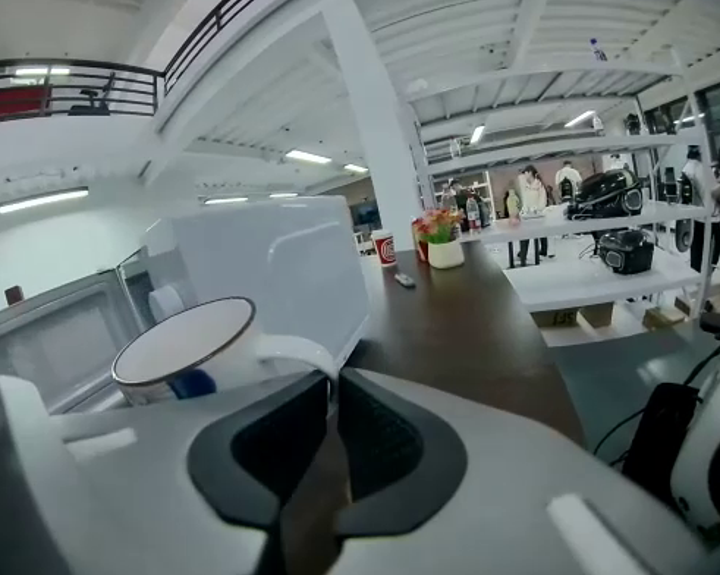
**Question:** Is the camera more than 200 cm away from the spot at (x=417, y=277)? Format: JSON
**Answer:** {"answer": false}

